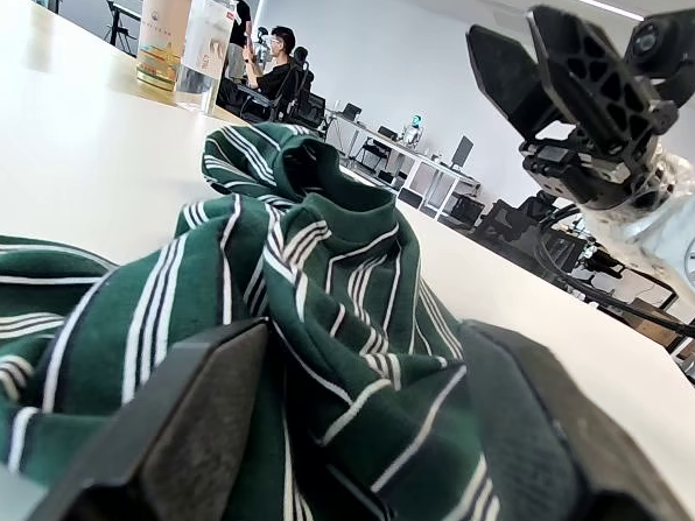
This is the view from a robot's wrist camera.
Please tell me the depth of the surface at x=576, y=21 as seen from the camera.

~15.1 cm.

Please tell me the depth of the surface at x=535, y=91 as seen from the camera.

~21.5 cm.

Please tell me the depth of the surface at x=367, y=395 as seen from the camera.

~8.9 cm.

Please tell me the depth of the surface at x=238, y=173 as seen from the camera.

~24.1 cm.

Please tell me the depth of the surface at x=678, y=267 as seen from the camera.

~20.6 cm.

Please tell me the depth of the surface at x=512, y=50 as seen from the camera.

~20.9 cm.

